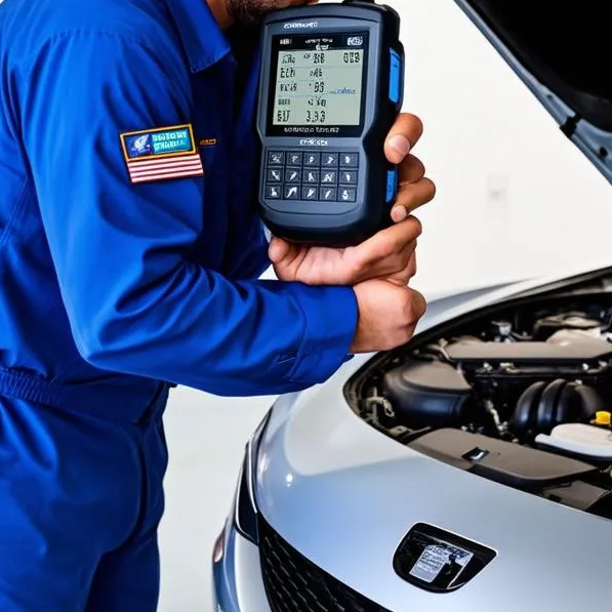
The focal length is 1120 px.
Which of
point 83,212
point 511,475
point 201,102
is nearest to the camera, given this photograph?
point 83,212

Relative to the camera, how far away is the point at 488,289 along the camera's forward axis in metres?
2.41

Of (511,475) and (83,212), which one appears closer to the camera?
(83,212)

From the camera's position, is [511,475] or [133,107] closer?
[133,107]

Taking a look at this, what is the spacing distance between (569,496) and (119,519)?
57cm

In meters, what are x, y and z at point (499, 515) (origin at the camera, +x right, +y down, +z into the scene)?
(0.24, 0.26, 1.39)

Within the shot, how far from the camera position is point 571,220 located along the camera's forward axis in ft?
18.7

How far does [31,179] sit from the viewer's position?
48.0 inches

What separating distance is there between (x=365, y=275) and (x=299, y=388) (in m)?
0.14

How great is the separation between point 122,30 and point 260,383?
38cm

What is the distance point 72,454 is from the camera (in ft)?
4.28

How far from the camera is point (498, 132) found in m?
5.38

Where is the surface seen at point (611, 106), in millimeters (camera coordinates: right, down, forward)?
(593, -387, 2150)

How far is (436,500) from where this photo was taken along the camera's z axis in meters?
1.44

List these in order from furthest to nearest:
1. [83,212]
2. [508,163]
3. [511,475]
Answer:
[508,163], [511,475], [83,212]

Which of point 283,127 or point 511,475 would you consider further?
point 511,475

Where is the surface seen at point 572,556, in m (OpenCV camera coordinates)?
(0.30, 0.28, 1.30)

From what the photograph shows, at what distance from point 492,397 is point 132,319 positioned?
985mm

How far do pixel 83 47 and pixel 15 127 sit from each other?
157 millimetres

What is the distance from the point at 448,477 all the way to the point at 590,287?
1.04 meters

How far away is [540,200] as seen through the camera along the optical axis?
559 centimetres

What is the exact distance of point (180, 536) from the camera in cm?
288

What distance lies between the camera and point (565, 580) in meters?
1.26
